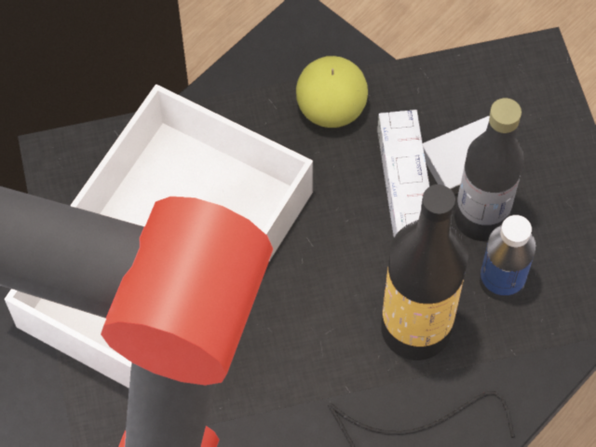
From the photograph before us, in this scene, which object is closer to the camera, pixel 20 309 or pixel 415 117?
pixel 20 309

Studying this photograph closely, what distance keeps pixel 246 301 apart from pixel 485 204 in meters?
0.67

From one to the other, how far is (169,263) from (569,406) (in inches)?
65.57

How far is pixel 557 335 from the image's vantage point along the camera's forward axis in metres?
1.64

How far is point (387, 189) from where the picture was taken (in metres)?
1.71

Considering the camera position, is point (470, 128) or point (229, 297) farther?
point (470, 128)

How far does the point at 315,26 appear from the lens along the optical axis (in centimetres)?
182.0

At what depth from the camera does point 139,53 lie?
7.198 feet

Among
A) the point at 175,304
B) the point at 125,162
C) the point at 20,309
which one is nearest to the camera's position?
the point at 175,304

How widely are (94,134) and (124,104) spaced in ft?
1.68

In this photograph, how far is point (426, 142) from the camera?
5.649ft

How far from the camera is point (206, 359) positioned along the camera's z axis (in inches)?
38.10

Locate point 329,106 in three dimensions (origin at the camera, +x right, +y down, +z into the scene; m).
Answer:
(0.035, -0.131, 1.699)

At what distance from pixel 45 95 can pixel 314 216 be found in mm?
535

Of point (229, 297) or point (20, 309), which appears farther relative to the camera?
point (20, 309)

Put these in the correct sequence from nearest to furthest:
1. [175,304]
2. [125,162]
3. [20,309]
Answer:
[175,304] < [20,309] < [125,162]

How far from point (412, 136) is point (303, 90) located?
0.13 metres

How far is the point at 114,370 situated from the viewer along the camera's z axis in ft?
5.20

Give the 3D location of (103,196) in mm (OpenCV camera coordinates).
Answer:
(-216, -31, 1689)

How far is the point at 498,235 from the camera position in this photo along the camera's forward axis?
5.168ft

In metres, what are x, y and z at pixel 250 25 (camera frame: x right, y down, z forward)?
(-0.090, -0.373, 2.860)

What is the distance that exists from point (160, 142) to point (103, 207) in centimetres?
10.4

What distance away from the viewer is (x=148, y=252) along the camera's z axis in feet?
3.21
